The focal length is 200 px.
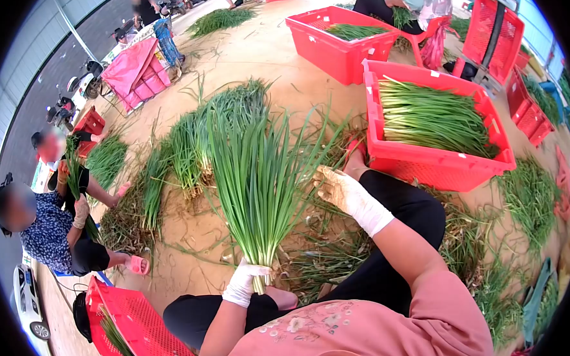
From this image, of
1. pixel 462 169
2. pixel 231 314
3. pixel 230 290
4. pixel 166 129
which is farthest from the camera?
pixel 166 129

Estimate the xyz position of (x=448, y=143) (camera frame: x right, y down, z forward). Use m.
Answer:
(0.559, -0.116, 0.498)

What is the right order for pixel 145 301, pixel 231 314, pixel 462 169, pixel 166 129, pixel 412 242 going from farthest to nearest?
pixel 166 129, pixel 145 301, pixel 462 169, pixel 231 314, pixel 412 242

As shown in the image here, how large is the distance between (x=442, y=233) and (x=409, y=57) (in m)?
1.36

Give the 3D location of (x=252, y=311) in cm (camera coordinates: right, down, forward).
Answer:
(-13.2, 54.0, 66.5)

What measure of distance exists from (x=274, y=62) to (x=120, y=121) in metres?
1.62

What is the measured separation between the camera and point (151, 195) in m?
0.89

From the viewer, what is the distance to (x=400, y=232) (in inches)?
13.01

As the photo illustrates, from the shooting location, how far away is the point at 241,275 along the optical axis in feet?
1.29

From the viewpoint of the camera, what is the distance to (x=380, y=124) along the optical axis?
519 millimetres

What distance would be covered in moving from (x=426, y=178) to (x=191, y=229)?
3.343 ft

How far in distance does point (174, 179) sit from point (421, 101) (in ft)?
3.89

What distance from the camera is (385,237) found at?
0.35m

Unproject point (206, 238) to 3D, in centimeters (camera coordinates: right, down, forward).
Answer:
(-34.0, 26.4, 78.7)

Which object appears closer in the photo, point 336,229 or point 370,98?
point 370,98

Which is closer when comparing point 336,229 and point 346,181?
point 346,181

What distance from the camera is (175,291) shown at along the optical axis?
0.71 meters

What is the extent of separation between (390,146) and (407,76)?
0.40 m

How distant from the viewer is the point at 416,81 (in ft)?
2.03

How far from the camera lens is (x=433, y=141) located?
0.51m

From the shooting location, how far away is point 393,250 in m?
0.33

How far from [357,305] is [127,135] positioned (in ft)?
6.29

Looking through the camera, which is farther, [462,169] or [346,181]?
[462,169]
